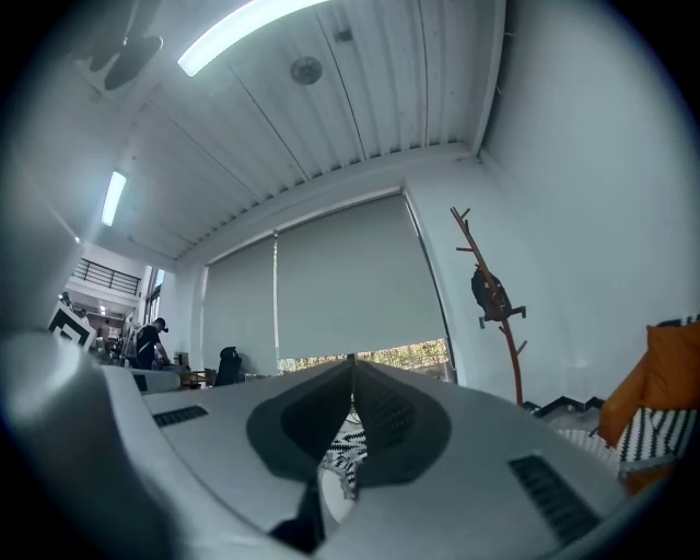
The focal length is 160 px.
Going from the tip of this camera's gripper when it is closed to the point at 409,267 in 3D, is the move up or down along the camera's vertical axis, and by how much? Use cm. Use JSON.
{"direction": "up", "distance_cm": 17.1}

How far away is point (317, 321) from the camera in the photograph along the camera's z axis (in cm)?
161.1

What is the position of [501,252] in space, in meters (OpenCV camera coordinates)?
(1.267, -0.238, 1.125)

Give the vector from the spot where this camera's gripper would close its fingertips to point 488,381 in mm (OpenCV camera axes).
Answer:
(1006, 696, 797)

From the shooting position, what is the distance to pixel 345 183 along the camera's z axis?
5.559ft

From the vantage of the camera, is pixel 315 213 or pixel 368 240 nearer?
pixel 368 240

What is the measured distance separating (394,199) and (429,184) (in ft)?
1.407

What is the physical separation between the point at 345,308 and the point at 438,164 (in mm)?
1897

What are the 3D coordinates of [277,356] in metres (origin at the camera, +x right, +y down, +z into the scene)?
(-0.834, 0.840, 1.639)

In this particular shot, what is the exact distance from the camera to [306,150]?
144.1 centimetres

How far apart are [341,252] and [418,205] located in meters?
0.907

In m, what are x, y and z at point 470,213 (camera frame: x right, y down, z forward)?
(1.096, -0.616, 1.291)

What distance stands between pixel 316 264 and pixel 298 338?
32.34 inches

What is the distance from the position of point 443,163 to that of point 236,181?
2.411m

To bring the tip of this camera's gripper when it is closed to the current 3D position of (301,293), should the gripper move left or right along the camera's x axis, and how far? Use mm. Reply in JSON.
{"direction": "left", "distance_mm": 555}

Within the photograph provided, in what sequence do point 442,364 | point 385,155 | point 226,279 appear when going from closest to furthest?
point 442,364 < point 385,155 < point 226,279

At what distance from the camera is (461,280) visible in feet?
3.839

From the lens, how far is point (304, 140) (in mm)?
1324

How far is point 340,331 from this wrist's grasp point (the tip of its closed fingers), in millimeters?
1479

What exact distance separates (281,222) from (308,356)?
1676 millimetres

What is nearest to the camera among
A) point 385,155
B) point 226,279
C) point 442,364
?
point 442,364

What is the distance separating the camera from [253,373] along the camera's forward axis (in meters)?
1.664

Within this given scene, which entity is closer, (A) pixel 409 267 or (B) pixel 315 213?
(A) pixel 409 267

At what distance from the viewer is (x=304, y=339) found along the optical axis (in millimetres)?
1598

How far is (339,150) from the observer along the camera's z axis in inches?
59.79

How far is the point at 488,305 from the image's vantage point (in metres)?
0.726

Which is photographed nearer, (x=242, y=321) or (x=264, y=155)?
(x=264, y=155)
